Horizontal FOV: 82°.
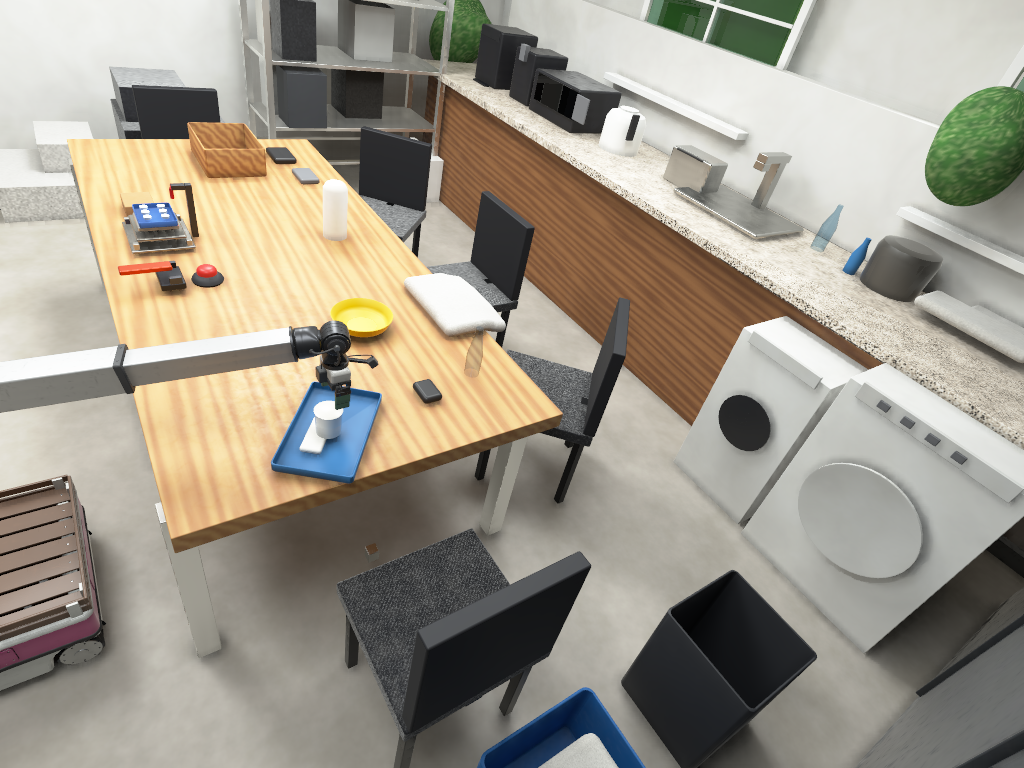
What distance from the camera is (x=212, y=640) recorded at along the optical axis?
1853 mm

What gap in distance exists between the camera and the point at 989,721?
49.08 inches

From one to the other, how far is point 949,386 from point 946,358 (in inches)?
9.54

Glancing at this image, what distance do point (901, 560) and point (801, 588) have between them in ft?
1.671

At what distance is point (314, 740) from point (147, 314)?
1466 mm

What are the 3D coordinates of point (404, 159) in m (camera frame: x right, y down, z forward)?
(-0.660, -1.378, 3.580)

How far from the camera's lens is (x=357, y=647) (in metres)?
1.876

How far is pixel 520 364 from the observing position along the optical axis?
2.679m

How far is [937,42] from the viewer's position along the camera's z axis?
110.65 inches

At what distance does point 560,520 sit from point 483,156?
2.969m

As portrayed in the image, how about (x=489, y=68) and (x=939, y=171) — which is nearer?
(x=939, y=171)

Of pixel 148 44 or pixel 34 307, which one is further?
pixel 148 44

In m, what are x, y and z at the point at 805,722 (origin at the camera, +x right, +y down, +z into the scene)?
(1.055, 1.216, 2.097)

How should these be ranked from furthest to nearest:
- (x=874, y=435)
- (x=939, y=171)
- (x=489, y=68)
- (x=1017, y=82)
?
(x=489, y=68) → (x=1017, y=82) → (x=939, y=171) → (x=874, y=435)

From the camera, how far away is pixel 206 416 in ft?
5.454

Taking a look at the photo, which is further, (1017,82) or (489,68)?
(489,68)

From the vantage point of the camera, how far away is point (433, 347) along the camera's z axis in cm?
212.7

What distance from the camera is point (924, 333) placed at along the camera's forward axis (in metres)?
2.493

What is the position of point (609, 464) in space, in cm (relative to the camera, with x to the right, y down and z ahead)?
(49.0, 40.5, 293.5)

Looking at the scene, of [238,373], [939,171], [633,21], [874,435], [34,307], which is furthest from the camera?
[633,21]

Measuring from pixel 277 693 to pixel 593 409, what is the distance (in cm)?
145.0

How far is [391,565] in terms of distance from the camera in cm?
175.8

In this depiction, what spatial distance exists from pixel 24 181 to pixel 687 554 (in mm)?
4343
